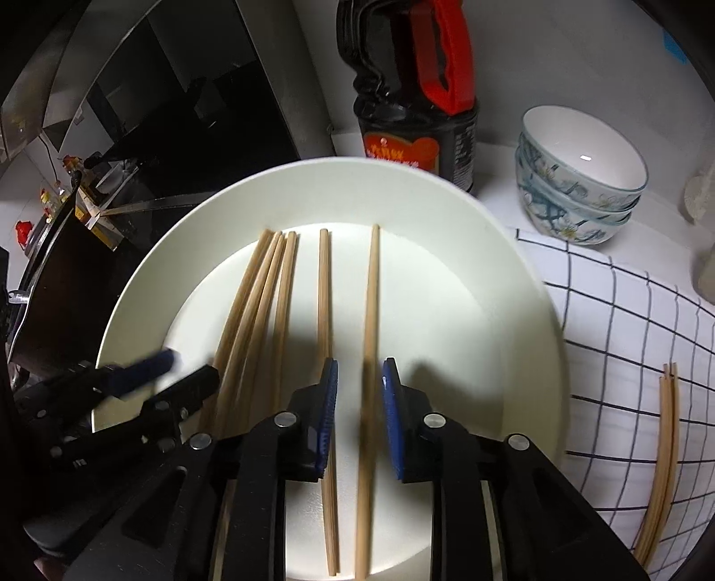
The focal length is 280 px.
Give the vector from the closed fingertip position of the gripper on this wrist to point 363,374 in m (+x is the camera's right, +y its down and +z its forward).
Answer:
(0.002, 0.004, 0.026)

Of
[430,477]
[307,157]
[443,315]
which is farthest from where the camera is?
[307,157]

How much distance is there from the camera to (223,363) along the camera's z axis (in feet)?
0.562

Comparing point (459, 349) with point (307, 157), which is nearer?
point (459, 349)

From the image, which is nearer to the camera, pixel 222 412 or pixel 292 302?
pixel 222 412

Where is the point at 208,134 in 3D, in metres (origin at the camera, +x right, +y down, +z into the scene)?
(-0.174, -0.196, 0.238)

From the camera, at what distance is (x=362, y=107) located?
169mm

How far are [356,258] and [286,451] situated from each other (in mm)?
149

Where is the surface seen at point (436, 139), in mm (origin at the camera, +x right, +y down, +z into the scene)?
(53, -115, 161)

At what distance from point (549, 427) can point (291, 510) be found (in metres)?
0.140

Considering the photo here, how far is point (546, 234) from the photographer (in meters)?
0.190

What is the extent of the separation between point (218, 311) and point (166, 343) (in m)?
0.063

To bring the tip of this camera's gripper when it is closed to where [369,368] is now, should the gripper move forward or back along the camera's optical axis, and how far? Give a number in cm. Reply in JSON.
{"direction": "forward", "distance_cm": 2.7}

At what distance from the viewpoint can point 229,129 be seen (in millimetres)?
227

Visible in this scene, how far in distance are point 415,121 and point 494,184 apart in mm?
136

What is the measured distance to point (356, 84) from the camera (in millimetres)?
155

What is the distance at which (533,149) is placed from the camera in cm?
14.4

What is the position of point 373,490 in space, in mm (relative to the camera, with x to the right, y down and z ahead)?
(8, 100, 123)

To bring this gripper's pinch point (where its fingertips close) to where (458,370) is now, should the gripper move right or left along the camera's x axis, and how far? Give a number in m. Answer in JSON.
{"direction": "right", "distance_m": 0.055}

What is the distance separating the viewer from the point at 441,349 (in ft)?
0.508

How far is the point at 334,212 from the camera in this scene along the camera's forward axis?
205mm

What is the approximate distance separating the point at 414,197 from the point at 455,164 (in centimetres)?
6.0

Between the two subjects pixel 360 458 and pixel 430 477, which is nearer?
pixel 430 477

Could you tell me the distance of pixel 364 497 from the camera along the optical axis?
120mm

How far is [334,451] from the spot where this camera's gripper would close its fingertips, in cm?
4.8

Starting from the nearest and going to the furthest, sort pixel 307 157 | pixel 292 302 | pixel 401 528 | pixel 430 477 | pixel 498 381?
pixel 430 477
pixel 401 528
pixel 498 381
pixel 292 302
pixel 307 157

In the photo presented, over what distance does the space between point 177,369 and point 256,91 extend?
9.91 inches
